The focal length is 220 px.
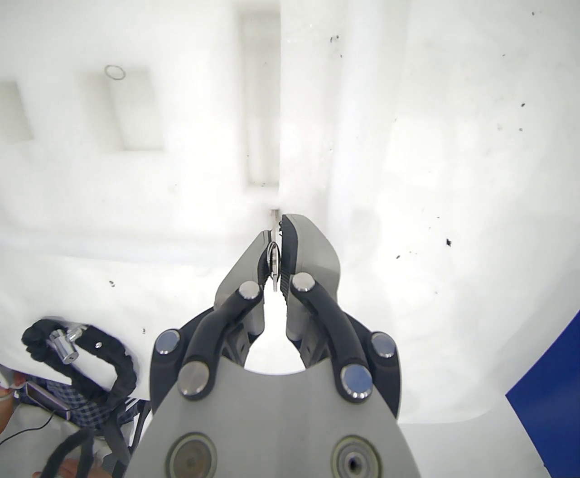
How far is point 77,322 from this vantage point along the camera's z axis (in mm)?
282

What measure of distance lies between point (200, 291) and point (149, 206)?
113 millimetres

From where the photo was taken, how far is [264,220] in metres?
0.162

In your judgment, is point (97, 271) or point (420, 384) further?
point (420, 384)

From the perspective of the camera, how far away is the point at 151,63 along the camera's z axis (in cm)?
12.1

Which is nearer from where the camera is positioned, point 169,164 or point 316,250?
point 316,250

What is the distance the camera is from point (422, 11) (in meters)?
0.116

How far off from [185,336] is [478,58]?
0.222 m

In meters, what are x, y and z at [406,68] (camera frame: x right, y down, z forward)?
(0.077, -0.102, 0.131)

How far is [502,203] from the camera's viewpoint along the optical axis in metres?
0.168

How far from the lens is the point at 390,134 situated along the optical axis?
0.496 feet

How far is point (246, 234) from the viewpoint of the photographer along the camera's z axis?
170mm

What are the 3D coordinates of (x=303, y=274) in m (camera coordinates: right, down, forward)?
(0.007, 0.019, 0.090)

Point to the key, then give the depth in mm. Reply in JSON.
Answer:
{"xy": [273, 265], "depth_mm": 118}

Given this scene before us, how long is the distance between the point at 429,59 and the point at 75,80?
0.742ft

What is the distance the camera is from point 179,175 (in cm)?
15.1

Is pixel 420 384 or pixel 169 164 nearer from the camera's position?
pixel 169 164

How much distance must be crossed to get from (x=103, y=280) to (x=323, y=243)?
0.269 metres
